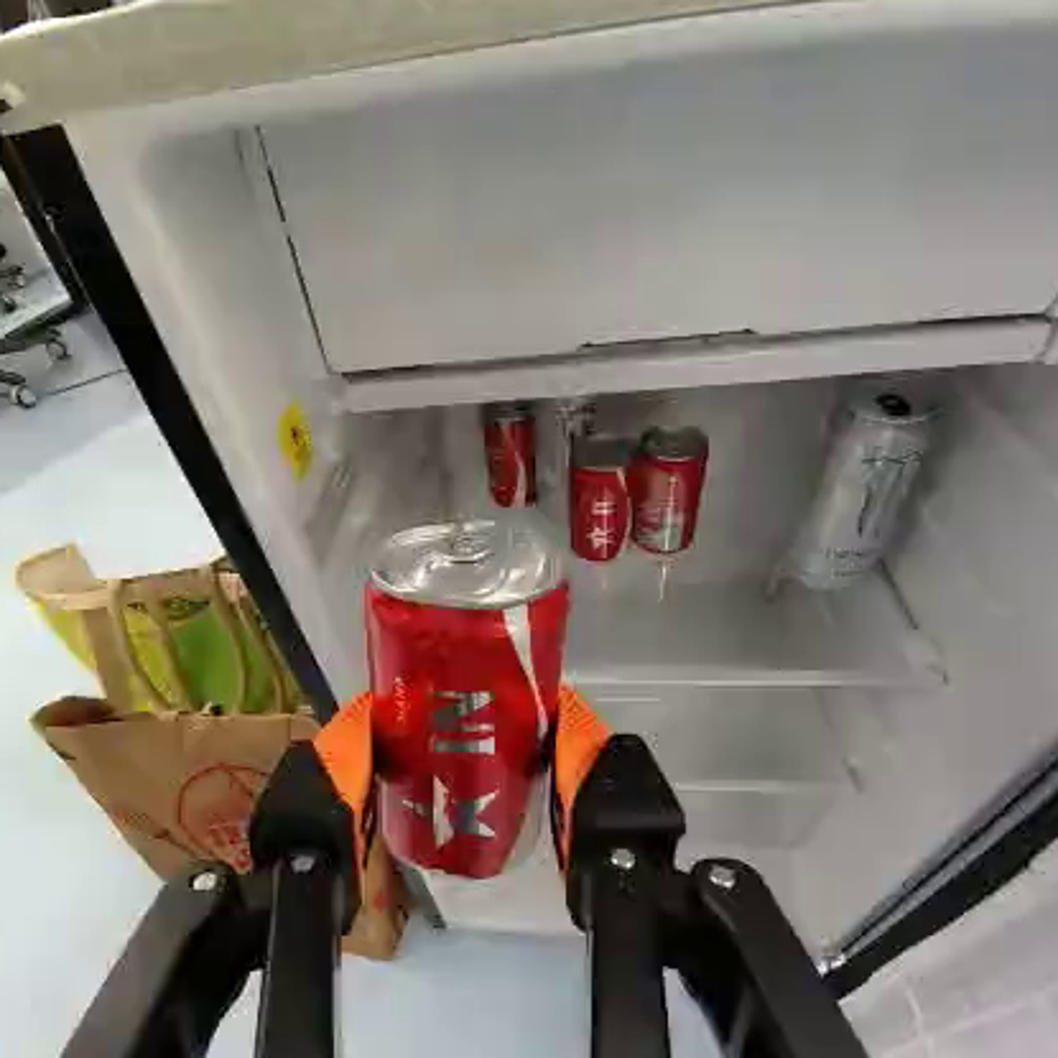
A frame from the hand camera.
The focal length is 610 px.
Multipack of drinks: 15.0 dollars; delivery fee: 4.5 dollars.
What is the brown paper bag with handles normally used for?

It is used for carrying shopping or takeaway food.

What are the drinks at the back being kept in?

An open fridge

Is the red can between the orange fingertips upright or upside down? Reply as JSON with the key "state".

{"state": "upright"}

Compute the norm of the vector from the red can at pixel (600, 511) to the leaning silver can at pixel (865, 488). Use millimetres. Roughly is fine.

190

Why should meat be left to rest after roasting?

Resting lets the juices settle back through the meat so it stays moist when cut.

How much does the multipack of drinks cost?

15.0 dollars

